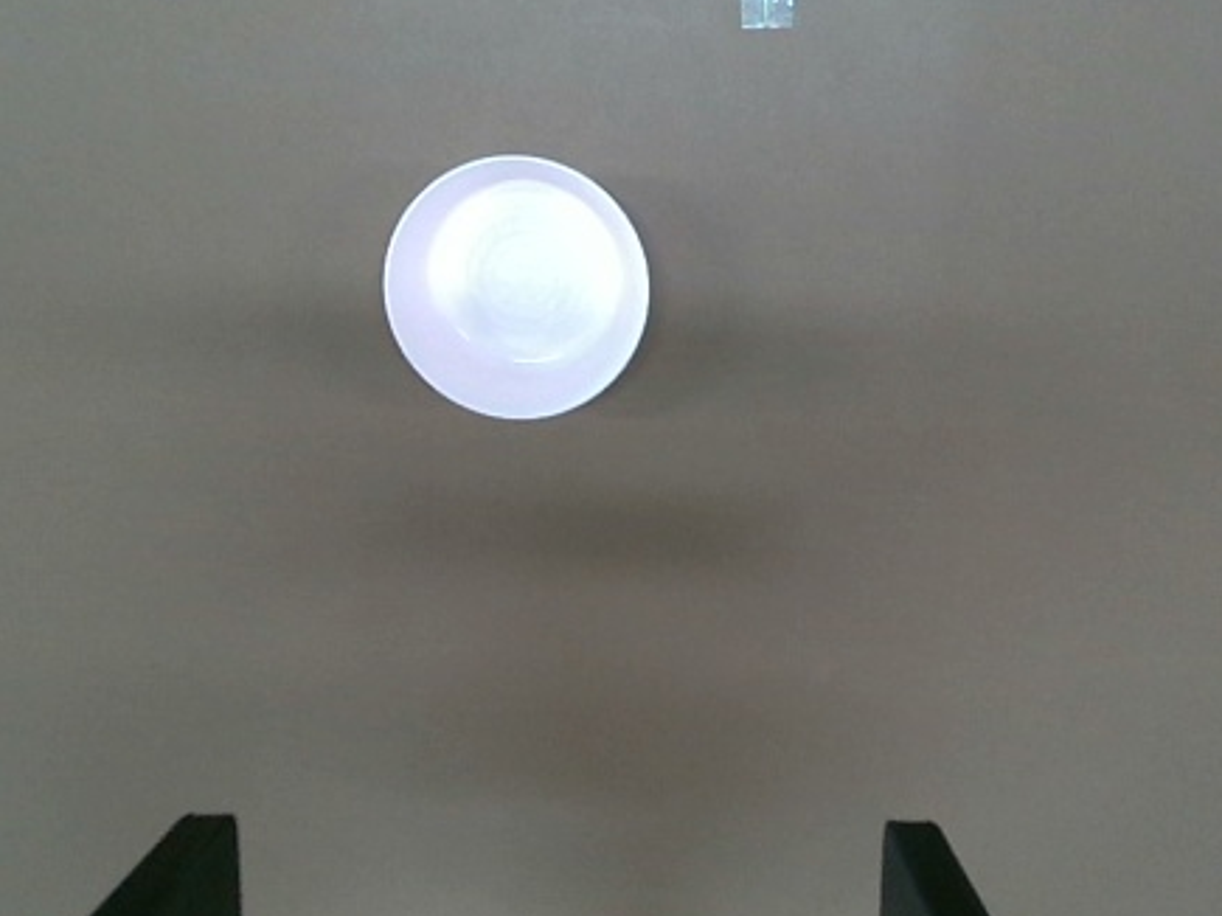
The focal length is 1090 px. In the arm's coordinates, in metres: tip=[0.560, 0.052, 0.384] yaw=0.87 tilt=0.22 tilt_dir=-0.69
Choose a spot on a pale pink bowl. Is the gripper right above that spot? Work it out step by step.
Pale pink bowl: pixel (515, 285)
Where the gripper would land: (609, 311)
Gap right in the image: about -0.046 m
Gap up in the image: about 0.014 m
Image right, in the arm's axes = (cos(yaw), sin(yaw)) = (cos(0.87), sin(0.87)) = (0.645, 0.764)
Image up, in the arm's axes = (-sin(yaw), cos(yaw)) = (-0.764, 0.645)
Move = gap right * image right + gap up * image up = -0.046 * (0.645, 0.764) + 0.014 * (-0.764, 0.645) = (-0.040, -0.026) m
Goal = tip + move = (0.560, 0.052) + (-0.040, -0.026) = (0.520, 0.026) m
Distance to move = sqrt((-0.040)^2 + (-0.026)^2) = 0.048 m
Lined up (within 0.02 m)? 0.048 >= 0.02, so no
